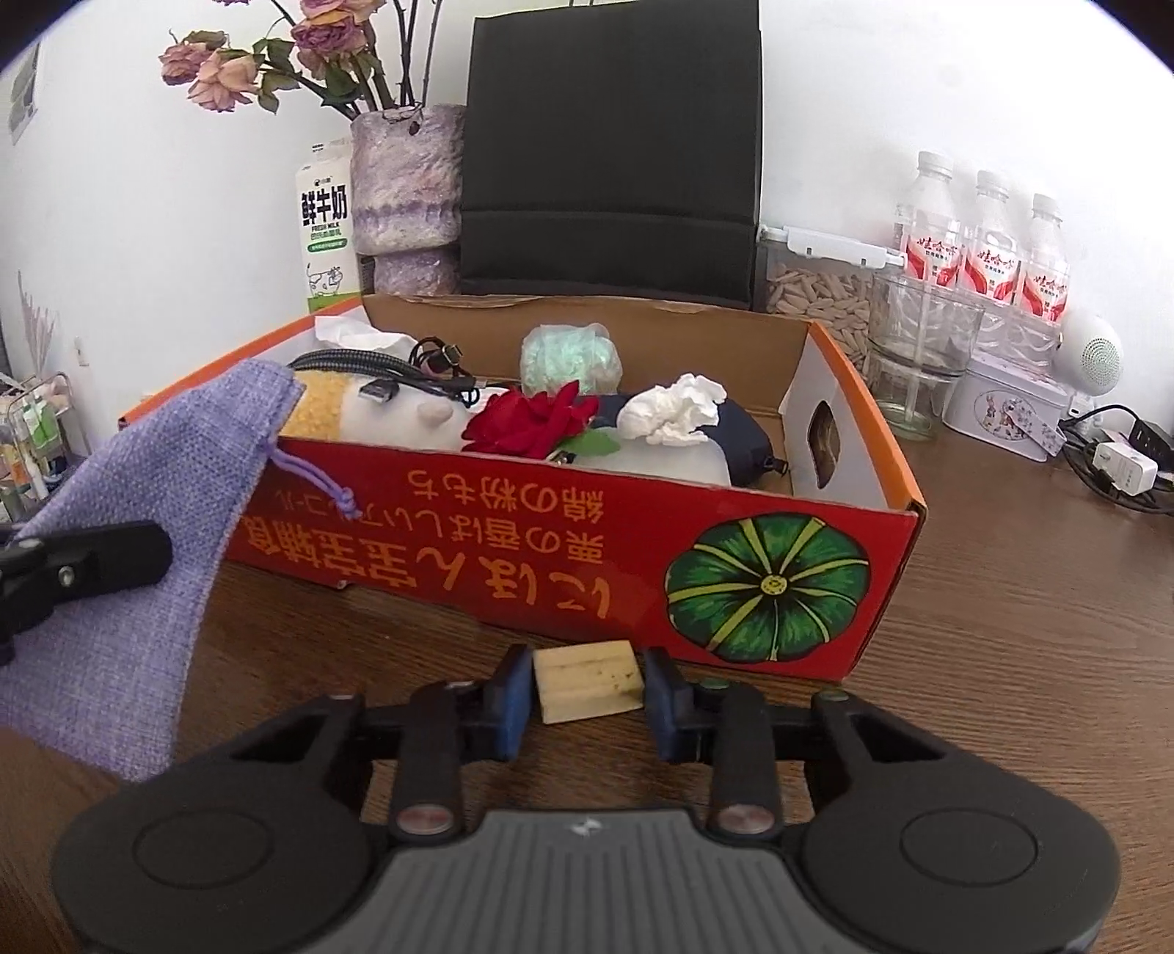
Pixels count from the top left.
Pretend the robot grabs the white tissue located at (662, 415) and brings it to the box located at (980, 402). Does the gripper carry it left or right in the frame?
Right
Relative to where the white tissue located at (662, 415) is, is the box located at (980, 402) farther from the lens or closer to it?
Farther
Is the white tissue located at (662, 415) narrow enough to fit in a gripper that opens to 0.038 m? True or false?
True
